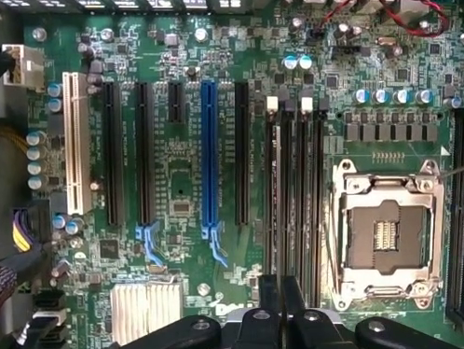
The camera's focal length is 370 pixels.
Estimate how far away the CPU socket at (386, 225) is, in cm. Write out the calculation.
Physical size ≈ 8.2 cm
Endpoints: (386, 175), (386, 297)
Size in the image = 297 − 175 = 122 px
Depth = focal length × physical size / size in the image = 370 × 8.2 / 122 = 24.9 cm
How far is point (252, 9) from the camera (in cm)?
22.7
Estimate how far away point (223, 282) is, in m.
0.24
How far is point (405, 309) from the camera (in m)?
0.25
